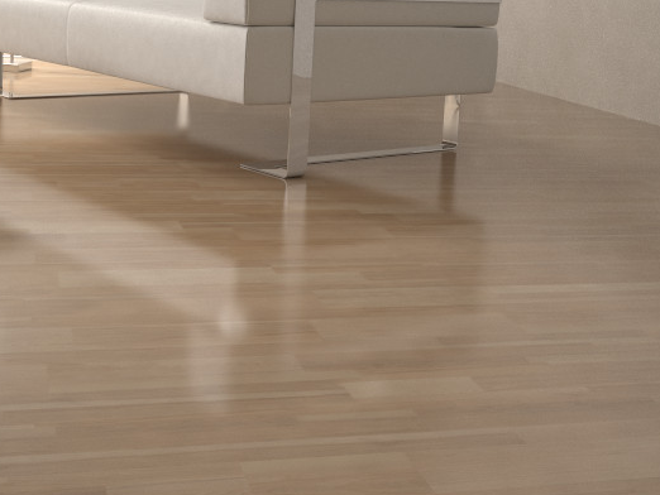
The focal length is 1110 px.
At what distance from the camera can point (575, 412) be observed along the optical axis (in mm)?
1402

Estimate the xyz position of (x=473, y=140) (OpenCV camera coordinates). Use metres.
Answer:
(0.45, -0.33, 3.48)

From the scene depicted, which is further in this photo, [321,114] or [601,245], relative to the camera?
[321,114]

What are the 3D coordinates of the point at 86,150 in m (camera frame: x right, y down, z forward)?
(-0.65, -0.26, 2.94)

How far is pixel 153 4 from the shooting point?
9.82 ft

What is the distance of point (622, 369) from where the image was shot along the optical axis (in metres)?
1.56

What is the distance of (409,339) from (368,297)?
7.7 inches

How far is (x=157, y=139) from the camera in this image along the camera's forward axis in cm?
318

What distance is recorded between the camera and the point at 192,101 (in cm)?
404

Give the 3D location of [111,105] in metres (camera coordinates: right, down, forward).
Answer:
(-0.76, -0.49, 3.82)

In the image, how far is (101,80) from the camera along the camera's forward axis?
4561mm

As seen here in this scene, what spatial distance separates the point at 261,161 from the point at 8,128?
0.83 meters

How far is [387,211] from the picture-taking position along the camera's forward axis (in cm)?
242

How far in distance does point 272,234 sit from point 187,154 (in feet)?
2.85

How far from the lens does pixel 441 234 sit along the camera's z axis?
2249 mm

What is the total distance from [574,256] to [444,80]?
0.99m

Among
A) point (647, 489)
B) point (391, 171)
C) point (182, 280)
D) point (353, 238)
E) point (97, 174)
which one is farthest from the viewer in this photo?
point (391, 171)

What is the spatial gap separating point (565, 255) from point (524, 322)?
45 cm

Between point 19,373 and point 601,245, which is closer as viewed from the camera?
point 19,373

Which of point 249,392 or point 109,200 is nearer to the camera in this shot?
point 249,392

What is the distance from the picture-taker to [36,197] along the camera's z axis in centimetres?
236

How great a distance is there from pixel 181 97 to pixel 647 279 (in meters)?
2.48

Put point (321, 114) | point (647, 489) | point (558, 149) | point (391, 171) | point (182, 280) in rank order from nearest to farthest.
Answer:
1. point (647, 489)
2. point (182, 280)
3. point (391, 171)
4. point (558, 149)
5. point (321, 114)
